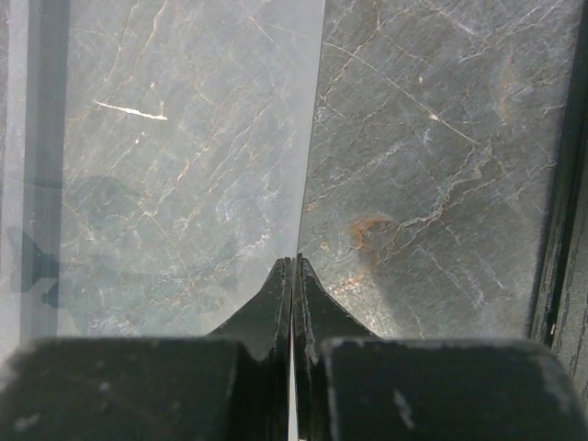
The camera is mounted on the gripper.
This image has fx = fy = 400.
Would you say point 209,50 sits under 40 cm away from the camera?
A) No B) Yes
B
How much farther into the scene does point 9,248 lie than point 496,309?
A) 69.9 cm B) 17.2 cm C) 34.7 cm
B
Estimate the distance from the camera to point 264,364.
A) 2.2 cm B) 8.8 cm C) 4.4 cm D) 1.1 cm
C
Which has the larger distance to the camera, point 469,65 or point 237,102?
A) point 237,102 B) point 469,65
A
How far back from the lens is point 175,328?
A) 7.3 cm B) 23.4 cm C) 15.9 cm D) 10.8 cm
B
